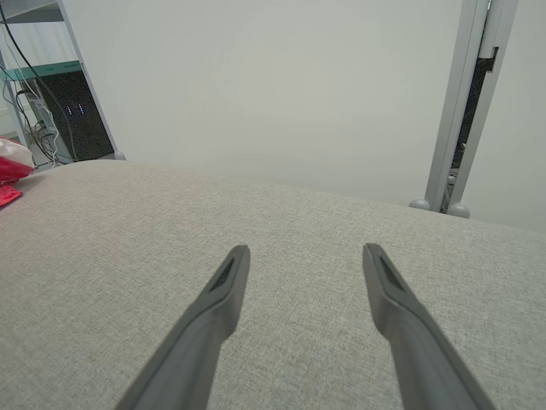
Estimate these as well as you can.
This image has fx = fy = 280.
Operator: Tell me the distance between the camera and pixel (141, 173).
Robot: 45.3 cm
Operator: I want to know how far pixel (437, 117) is from pixel (385, 383).
Robot: 48.4 cm
Operator: Kindly provide the distance between pixel (131, 288) and pixel (141, 173).
Robot: 28.9 cm
Operator: please estimate depth for pixel (71, 273)
Robot: 22.7 cm
